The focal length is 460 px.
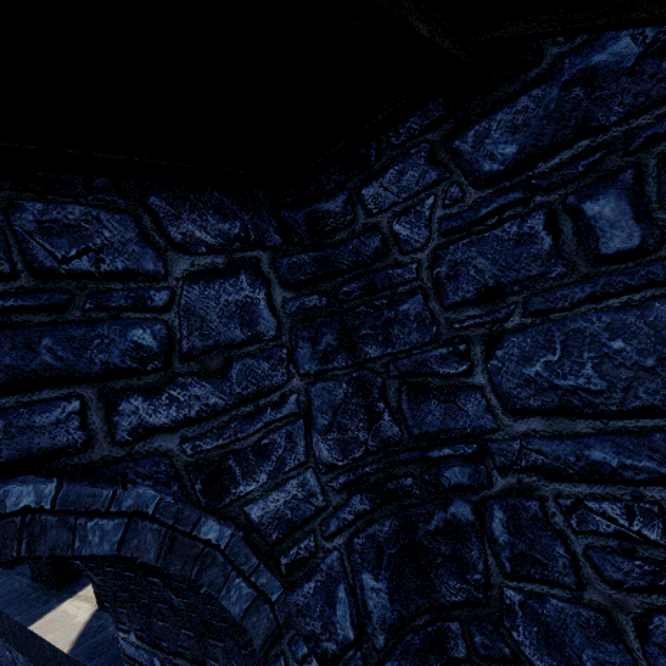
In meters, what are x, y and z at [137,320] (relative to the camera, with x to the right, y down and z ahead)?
(-1.11, -0.07, 2.56)

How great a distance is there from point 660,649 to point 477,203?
9.40 ft

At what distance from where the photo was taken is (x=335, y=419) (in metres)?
3.53

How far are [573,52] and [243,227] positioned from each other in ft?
7.44

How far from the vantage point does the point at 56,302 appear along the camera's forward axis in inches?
89.8

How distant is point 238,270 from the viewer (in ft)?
10.5

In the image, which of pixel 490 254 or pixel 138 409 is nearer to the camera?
pixel 138 409

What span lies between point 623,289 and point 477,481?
1616mm

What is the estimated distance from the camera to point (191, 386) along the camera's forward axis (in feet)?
8.91

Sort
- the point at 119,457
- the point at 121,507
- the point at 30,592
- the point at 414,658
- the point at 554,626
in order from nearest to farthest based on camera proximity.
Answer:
the point at 121,507, the point at 119,457, the point at 554,626, the point at 414,658, the point at 30,592

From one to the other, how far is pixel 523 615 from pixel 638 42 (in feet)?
11.7

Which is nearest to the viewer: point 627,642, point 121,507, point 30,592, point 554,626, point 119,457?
point 121,507

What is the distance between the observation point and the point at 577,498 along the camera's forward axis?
9.57 feet

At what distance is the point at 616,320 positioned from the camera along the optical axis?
261 centimetres

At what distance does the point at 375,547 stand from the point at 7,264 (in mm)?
3016

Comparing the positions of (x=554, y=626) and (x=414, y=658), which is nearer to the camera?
(x=554, y=626)

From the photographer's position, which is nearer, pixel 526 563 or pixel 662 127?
pixel 662 127

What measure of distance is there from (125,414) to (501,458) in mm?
2409

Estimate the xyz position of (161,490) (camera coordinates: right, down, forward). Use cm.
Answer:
(-91, 83, 244)

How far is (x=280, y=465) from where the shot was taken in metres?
3.05

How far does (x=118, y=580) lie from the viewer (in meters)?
3.30

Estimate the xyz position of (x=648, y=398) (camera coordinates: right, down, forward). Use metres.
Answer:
(1.73, 0.36, 2.58)

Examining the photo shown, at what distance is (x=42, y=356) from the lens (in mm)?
2177
